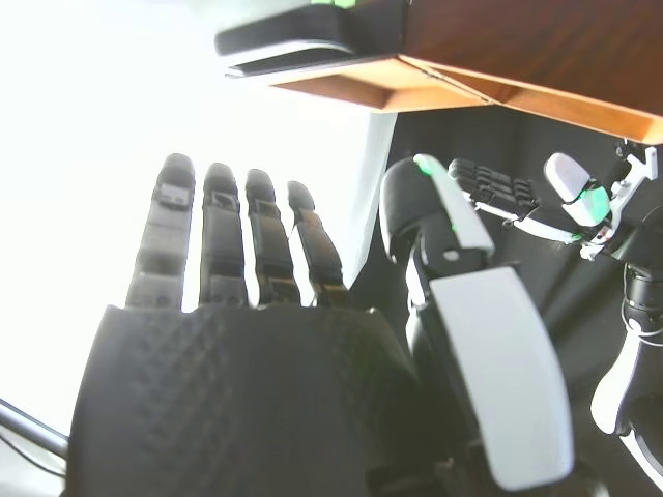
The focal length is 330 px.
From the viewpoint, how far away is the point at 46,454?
0.37 meters

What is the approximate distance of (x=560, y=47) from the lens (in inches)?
4.41

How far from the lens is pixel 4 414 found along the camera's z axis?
34.6cm

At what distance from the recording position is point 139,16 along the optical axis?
0.25 meters

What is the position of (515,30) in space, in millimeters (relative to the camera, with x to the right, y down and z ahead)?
(68, -88, 117)

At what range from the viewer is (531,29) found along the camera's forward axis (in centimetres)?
11.4

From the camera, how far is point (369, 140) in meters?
0.51

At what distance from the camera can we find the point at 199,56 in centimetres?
30.2

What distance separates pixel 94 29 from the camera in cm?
24.1

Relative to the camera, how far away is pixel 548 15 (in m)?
0.11

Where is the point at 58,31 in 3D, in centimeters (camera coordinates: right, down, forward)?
(-20.5, -17.6, 22.9)
